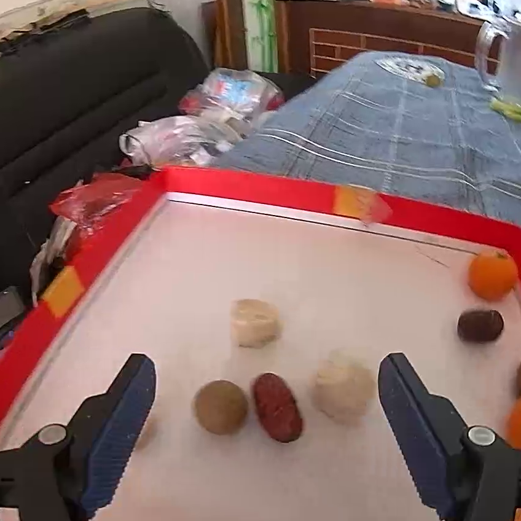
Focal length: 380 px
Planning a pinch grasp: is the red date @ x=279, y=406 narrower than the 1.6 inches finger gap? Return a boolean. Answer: True
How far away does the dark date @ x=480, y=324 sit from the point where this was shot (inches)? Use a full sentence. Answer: Relative to the camera, the dark date @ x=480, y=324 sits at a depth of 6.8 inches.
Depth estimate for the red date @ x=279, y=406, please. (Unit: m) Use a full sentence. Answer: The depth of the red date @ x=279, y=406 is 0.141 meters.
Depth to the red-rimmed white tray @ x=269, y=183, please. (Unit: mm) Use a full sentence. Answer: The camera is separated from the red-rimmed white tray @ x=269, y=183 by 251 millimeters.
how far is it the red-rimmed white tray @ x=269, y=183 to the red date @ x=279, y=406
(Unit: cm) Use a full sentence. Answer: distance from the red-rimmed white tray @ x=269, y=183 to the red date @ x=279, y=406 is roughly 15.6 centimeters
